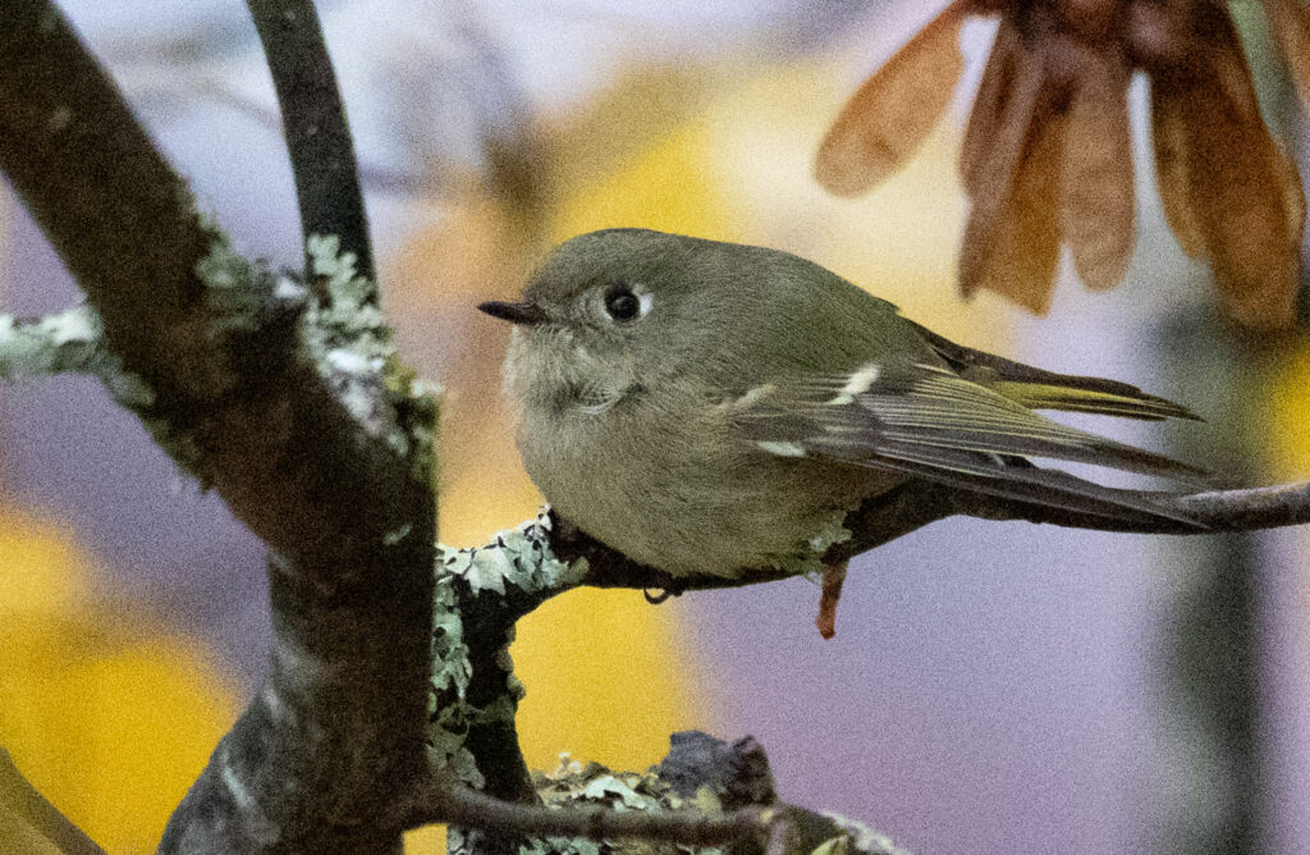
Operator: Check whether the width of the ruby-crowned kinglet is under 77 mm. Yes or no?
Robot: yes
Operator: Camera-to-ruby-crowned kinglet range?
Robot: 185 mm
